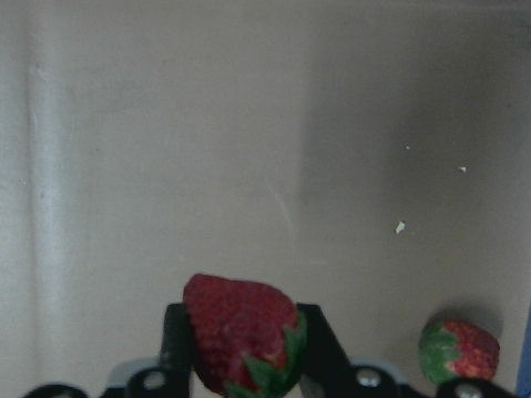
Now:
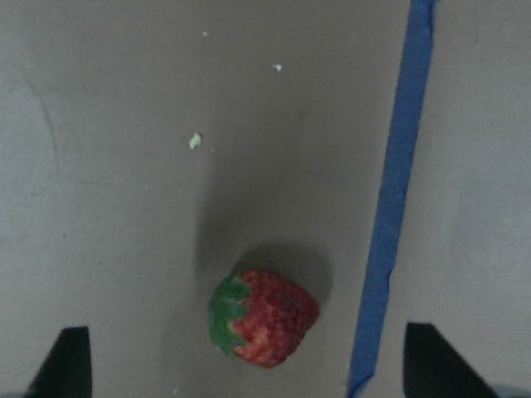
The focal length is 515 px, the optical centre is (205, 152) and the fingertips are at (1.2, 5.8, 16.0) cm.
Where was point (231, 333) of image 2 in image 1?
[448, 371]
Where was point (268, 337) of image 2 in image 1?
[478, 373]
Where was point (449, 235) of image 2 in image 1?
out of view
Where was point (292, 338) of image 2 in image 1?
[492, 371]
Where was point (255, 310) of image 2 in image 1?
[466, 354]
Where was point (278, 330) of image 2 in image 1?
[485, 367]
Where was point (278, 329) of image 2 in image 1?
[485, 367]
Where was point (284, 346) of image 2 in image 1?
[488, 378]
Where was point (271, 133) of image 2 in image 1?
[457, 218]
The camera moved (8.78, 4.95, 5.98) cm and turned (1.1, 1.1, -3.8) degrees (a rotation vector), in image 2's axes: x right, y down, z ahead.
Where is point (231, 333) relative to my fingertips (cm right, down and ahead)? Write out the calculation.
Match in image 1: (448, 371)
Lens distortion: small
With the camera's turn undone = (448, 371) rotated by (-1.1, -1.1, 3.8) degrees = (423, 396)
Disparity in x = 423 - 231 = 192 px
Pixels from centre = 423 - 205 = 218 px
Depth = (focal length × move right - pixels from centre × move ahead) / disparity = (515 × 8.78 - 218 × 5.98) / 192 = (4521.7 - 1303.64) / 192 = 3218.06 / 192 = 16.8 cm
Right of the camera = (x - centre x) × depth / focal length = (231 - 205) × 16.8 / 515 = 0.8 cm
Down from the camera = (y - centre y) × depth / focal length = (333 - 152) × 16.8 / 515 = 5.9 cm
Offset = (right, down, depth) - fingertips = (0.8, 5.9, 16.8) - (1.2, 5.8, 16.0) = (-0.4, 0.1, 0.8) cm
Would closing now pinch that exact spot? maybe
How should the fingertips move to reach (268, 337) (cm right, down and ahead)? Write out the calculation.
Match in image 1: (478, 373)
Lens distortion: small
With the camera's turn undone = (478, 373) rotated by (-1.1, -1.1, 3.8) degrees = (452, 400)
Disparity in x = 452 - 268 = 184 px
Pixels from centre = 452 - 205 = 247 px
Depth = (focal length × move right - pixels from centre × move ahead) / disparity = (515 × 8.78 - 247 × 5.98) / 184 = (4521.7 - 1477.06) / 184 = 3044.64 / 184 = 16.5 cm
Right of the camera = (x - centre x) × depth / focal length = (268 - 205) × 16.5 / 515 = 2.0 cm
Down from the camera = (y - centre y) × depth / focal length = (337 - 152) × 16.5 / 515 = 5.9 cm
Offset = (right, down, depth) - fingertips = (2.0, 5.9, 16.5) - (1.2, 5.8, 16.0) = (0.8, 0.1, 0.5) cm
Would closing now pinch that exact spot? yes
